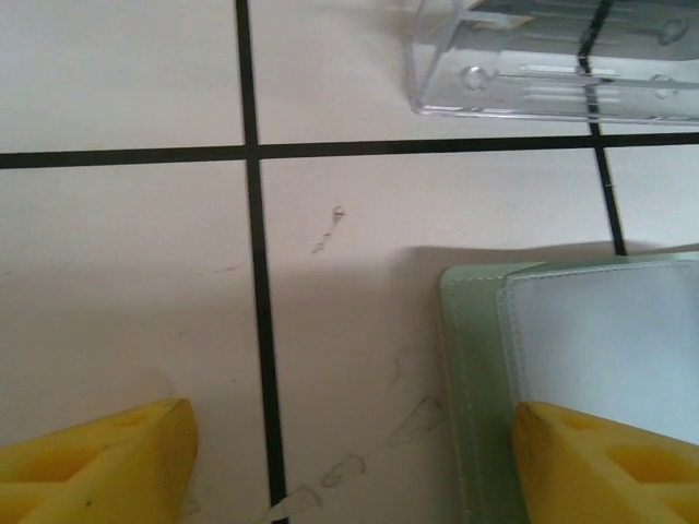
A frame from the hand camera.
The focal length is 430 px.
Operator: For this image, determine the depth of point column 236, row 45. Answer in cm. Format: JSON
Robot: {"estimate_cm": 11.4}
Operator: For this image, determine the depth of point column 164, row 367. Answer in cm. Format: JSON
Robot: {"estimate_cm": 9.7}
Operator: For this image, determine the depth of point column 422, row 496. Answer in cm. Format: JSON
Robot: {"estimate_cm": 10.1}
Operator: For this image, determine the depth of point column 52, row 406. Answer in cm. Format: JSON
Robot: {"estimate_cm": 9.3}
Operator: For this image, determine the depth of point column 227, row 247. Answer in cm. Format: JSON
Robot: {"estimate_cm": 10.4}
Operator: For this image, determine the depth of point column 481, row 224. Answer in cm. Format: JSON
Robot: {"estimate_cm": 11.6}
